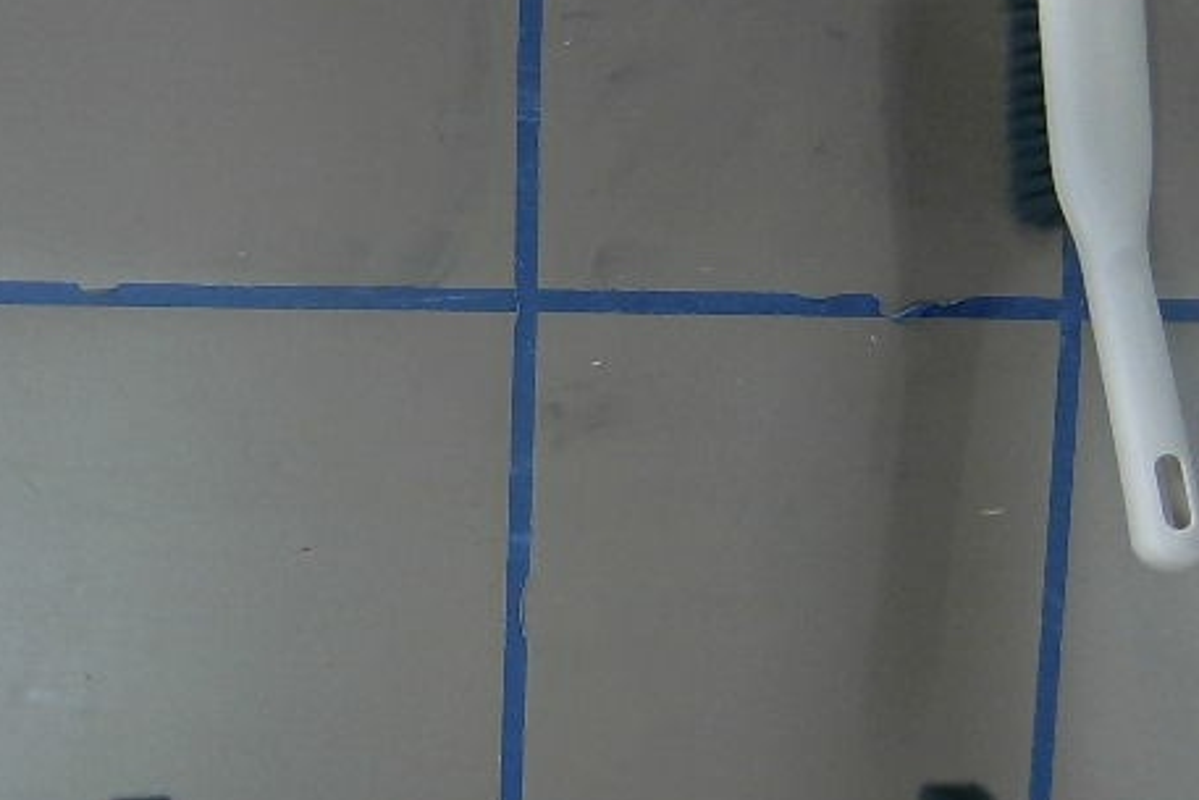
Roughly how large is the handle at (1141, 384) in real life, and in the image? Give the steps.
Real size ~ 12.2 cm
Edge pixels: (1117, 250), (1174, 568)
Apparent size = sqrt((1174 - 1117)**2 + (568 - 250)**2) = 323 px
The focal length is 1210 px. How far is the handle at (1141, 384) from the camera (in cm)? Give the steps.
Depth = focal length * real size / apparent size = 1210 * 12.2 / 323 = 45.7 cm
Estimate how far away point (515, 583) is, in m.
0.535
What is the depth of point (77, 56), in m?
0.508
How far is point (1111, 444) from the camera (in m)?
0.536
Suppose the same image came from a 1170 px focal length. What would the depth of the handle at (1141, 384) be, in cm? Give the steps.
Depth = focal length * real size / apparent size = 1170 * 12.2 / 323 = 44.2 cm
